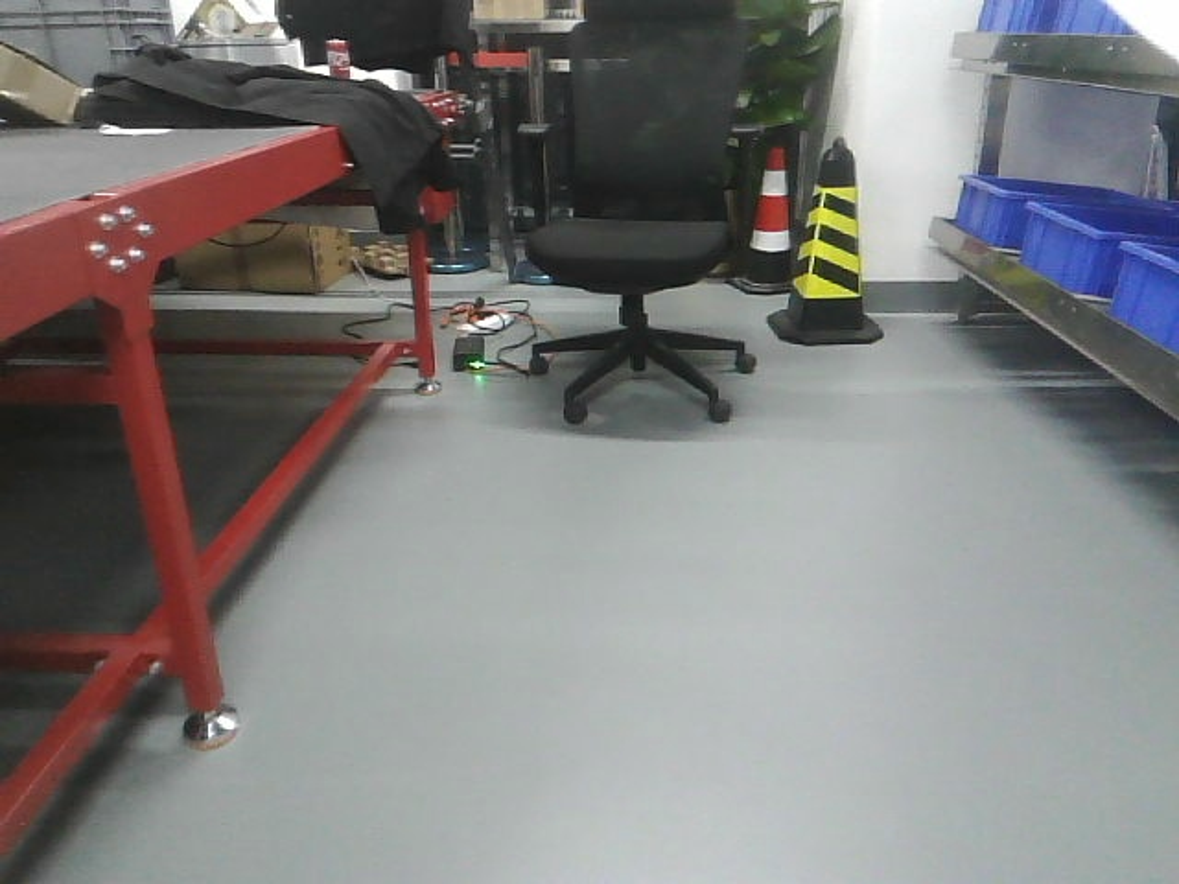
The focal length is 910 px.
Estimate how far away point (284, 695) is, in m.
1.43
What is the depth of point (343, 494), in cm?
206.0
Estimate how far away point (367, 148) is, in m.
1.90
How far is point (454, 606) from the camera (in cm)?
163.8
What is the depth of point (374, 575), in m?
1.75
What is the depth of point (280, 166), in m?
1.53
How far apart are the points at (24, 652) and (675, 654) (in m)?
0.99
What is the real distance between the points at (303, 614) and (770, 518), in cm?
93.3
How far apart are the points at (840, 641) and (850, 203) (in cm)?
175.2
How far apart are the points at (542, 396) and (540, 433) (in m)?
0.26
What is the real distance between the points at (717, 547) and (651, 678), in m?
0.43
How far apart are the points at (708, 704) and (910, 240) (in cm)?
215.2
